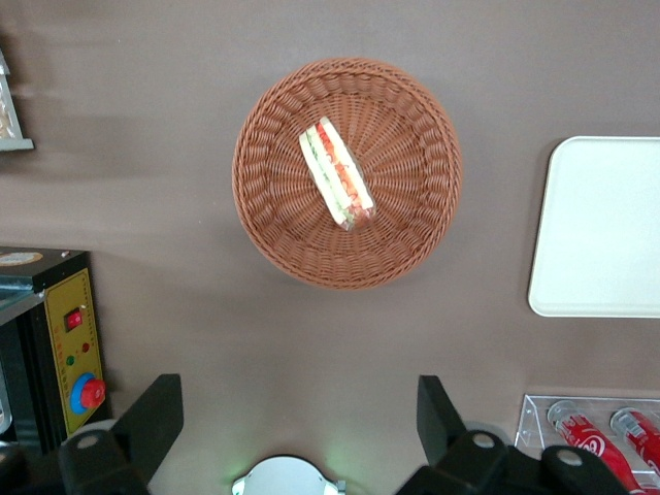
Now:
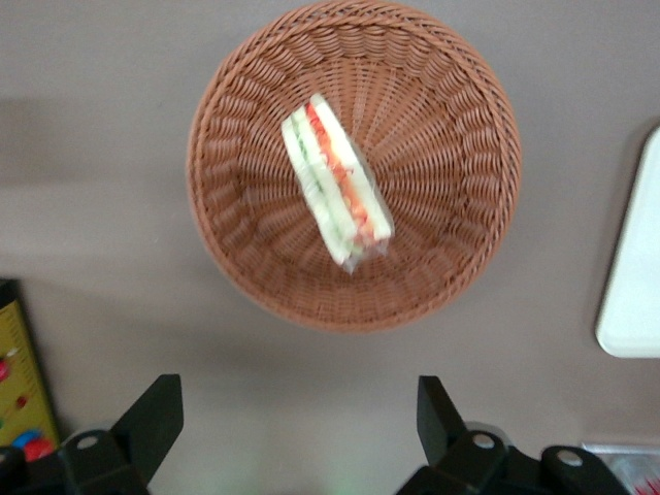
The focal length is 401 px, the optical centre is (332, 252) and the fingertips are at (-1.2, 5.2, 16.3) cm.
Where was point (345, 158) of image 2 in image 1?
[344, 158]
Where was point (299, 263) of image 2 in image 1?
[307, 239]
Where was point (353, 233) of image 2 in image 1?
[348, 205]
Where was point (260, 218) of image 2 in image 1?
[280, 204]
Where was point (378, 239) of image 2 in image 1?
[365, 208]
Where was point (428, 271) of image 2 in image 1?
[401, 245]
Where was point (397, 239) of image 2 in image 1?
[379, 221]
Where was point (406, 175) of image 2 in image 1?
[385, 175]
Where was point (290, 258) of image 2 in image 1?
[300, 235]
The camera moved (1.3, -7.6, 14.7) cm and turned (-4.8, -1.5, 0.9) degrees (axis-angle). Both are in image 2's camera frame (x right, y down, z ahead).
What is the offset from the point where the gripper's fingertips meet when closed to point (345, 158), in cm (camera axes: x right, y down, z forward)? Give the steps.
Same point in image 1: (344, 158)
Lens distortion: small
Corrected for the turn = (344, 158) rotated by (4.8, 1.5, -0.9) degrees = (353, 121)
Disparity in y = 121 - 158 = -37 px
Pixels from centre = 121 - 252 = -131 px
Depth = (focal length * move down - pixels from centre * move ahead) / disparity = (401 * (-7.6) - (-131) * 14.7) / (-37) = (-3047.6 - (-1925.7)) / (-37) = -1121.9 / (-37) = 30.3 cm
Right of the camera = (x - centre x) * depth / focal length = (345 - 332) * 30.3 / 401 = 1.0 cm
Down from the camera = (y - centre y) * depth / focal length = (158 - 252) * 30.3 / 401 = -7.1 cm
Offset = (right, down, depth) - fingertips = (1.0, -7.1, 30.3) - (-1.2, 5.2, 16.3) = (2.2, -12.3, 14.0) cm
Between the fingers? no
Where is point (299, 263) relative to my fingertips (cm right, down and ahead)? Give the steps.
Same point in image 1: (307, 239)
Lens distortion: small
Corrected for the turn = (307, 239) rotated by (4.8, 1.5, -0.9) degrees = (317, 206)
Disparity in y = 206 - 263 = -57 px
Pixels from centre = 206 - 252 = -46 px
Depth = (focal length * move down - pixels from centre * move ahead) / disparity = (401 * (-7.6) - (-46) * 14.7) / (-57) = (-3047.6 - (-676.2)) / (-57) = -2371.4 / (-57) = 41.6 cm
Right of the camera = (x - centre x) * depth / focal length = (299 - 332) * 41.6 / 401 = -3.4 cm
Down from the camera = (y - centre y) * depth / focal length = (263 - 252) * 41.6 / 401 = 1.1 cm
Offset = (right, down, depth) - fingertips = (-3.4, 1.1, 41.6) - (-1.2, 5.2, 16.3) = (-2.2, -4.1, 25.3) cm
Between the fingers? no
